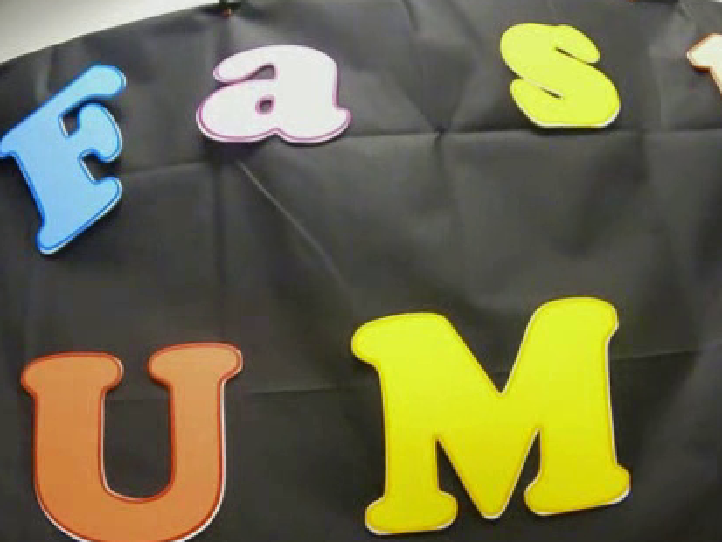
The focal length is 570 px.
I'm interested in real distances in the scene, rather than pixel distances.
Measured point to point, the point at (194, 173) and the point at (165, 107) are 162 millimetres apart.
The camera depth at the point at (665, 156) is 776 millimetres.
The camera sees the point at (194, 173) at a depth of 759 millimetres.
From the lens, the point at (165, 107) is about 810 millimetres away.
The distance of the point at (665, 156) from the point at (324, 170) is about 532 millimetres.
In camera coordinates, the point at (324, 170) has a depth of 758 millimetres.
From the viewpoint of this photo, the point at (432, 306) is 685 millimetres away.
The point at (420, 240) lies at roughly 721 millimetres from the camera.
